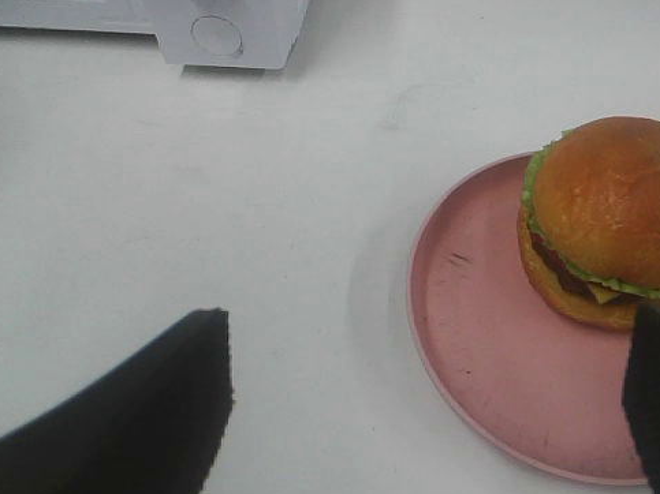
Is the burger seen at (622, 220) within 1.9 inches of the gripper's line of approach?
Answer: No
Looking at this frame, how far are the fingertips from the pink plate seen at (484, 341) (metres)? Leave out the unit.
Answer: 0.266
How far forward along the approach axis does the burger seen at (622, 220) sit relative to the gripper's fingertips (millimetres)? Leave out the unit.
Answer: 183
